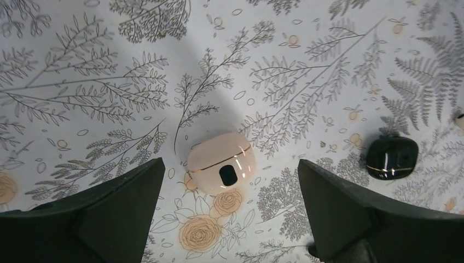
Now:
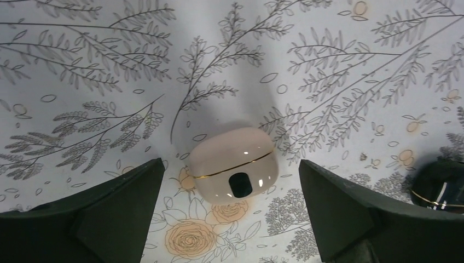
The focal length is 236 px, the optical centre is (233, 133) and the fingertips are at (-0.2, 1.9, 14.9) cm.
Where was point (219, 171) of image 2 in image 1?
[209, 165]
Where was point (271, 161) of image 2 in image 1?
[250, 155]
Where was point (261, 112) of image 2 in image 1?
[238, 121]
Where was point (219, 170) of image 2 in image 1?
[209, 165]
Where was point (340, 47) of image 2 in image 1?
[286, 66]
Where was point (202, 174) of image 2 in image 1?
[196, 169]
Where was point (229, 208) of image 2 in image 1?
[227, 201]
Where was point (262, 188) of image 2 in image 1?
[246, 178]
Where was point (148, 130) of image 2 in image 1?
[156, 146]
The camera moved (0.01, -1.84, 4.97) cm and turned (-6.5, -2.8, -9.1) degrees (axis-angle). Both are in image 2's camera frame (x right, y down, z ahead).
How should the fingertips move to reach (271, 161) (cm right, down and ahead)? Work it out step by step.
Same point in image 1: (250, 155)
Lens distortion: small
Corrected for the turn = (250, 155) rotated by (6.5, 2.8, 9.1) degrees = (260, 132)
Parallax in y = 132 − 161 = -29 px
Pixels from centre = 132 − 133 = -1 px
Depth = (focal length × move down − pixels from centre × move ahead) ÷ parallax = (236 × (-1.84) − (-1) × 4.97) ÷ (-29) = (-434.24 − (-4.97)) ÷ (-29) = -429.27 ÷ (-29) = 14.8 cm
Right of the camera = (x − centre x) × depth ÷ focal length = (271 − 233) × 14.8 ÷ 236 = 2.4 cm
Down from the camera = (y − centre y) × depth ÷ focal length = (161 − 133) × 14.8 ÷ 236 = 1.8 cm
From the fingertips = (right, down, depth) − fingertips = (2.4, 1.8, 14.8) − (-0.2, 1.9, 14.9) = (2.6, -0.1, -0.1) cm
Between the fingers? maybe
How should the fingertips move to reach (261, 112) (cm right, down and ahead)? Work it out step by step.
Same point in image 1: (238, 121)
Lens distortion: small
Corrected for the turn = (238, 121) rotated by (6.5, 2.8, 9.1) degrees = (254, 96)
Parallax in y = 96 − 112 = -16 px
Pixels from centre = 96 − 133 = -37 px
Depth = (focal length × move down − pixels from centre × move ahead) ÷ parallax = (236 × (-1.84) − (-37) × 4.97) ÷ (-16) = (-434.24 − (-183.89)) ÷ (-16) = -250.35 ÷ (-16) = 15.6 cm
Right of the camera = (x − centre x) × depth ÷ focal length = (261 − 233) × 15.6 ÷ 236 = 1.9 cm
Down from the camera = (y − centre y) × depth ÷ focal length = (112 − 133) × 15.6 ÷ 236 = -1.4 cm
From the fingertips = (right, down, depth) − fingertips = (1.9, -1.4, 15.6) − (-0.2, 1.9, 14.9) = (2.1, -3.3, 0.7) cm
Between the fingers? no
